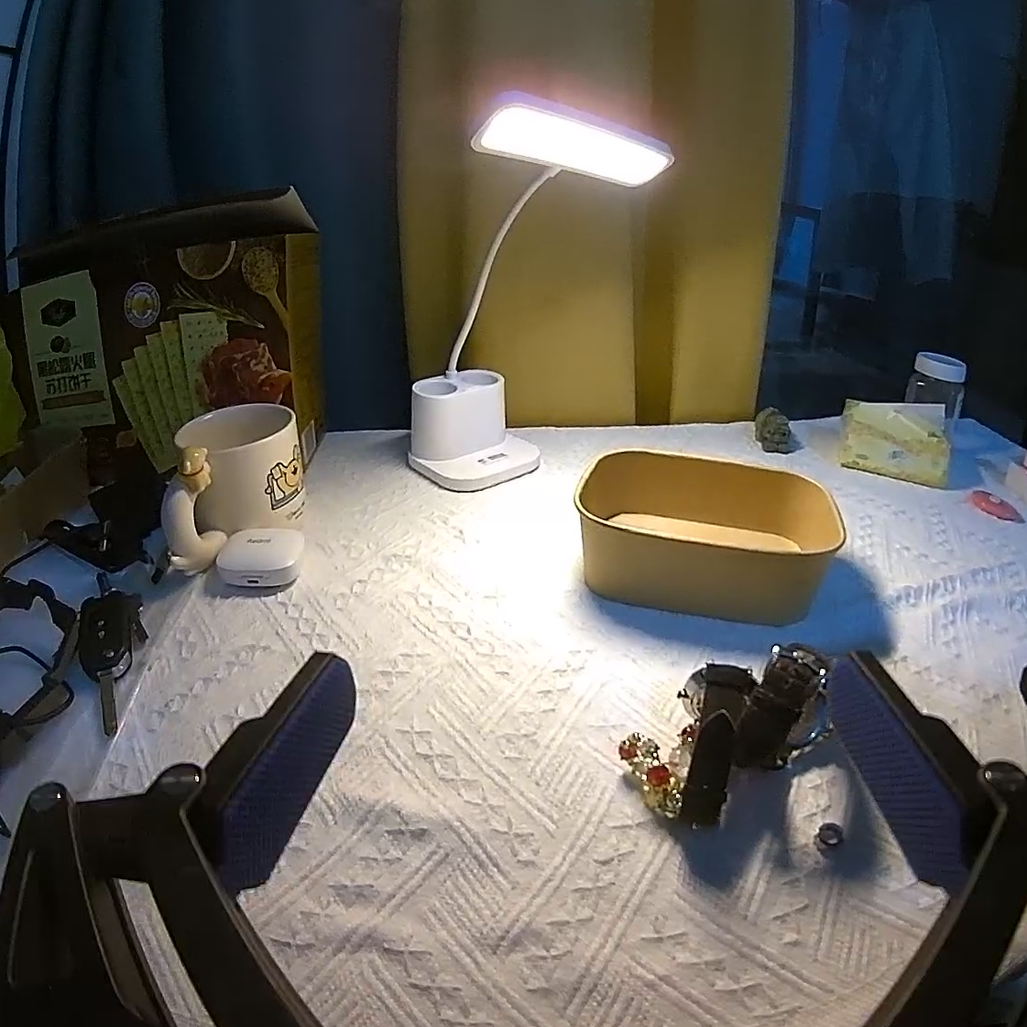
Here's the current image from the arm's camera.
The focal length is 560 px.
Q1. Moving from the white desk lamp to the mug, does the horizontal pixel coordinate increase?
A1. No.

Q2. If the arm picks up the mug and sets it down on the white desk lamp, is its sideways motion in the image leftward?
A2. No.

Q3. Relative to the mug, does the white desk lamp belong to the foreground or the background of the shot?
A3. The background.

